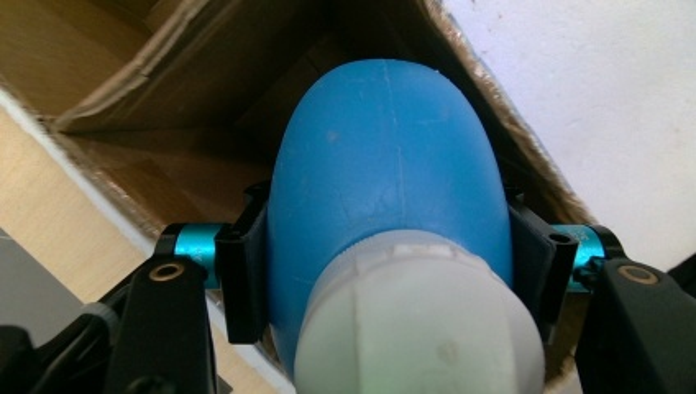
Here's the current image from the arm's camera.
I want to know how far pixel (x=613, y=376) is from the camera.
=> 65mm
the depth at the blue bottle @ (x=386, y=189)?
=> 79mm
Next, the distance between the blue bottle @ (x=386, y=189) and the white cap @ (x=419, y=327).
=> 33mm
What's the distance from my viewpoint to the white cap @ (x=419, y=327)?
=> 53mm
What depth does the camera see pixel (x=97, y=45) at?
=> 156mm
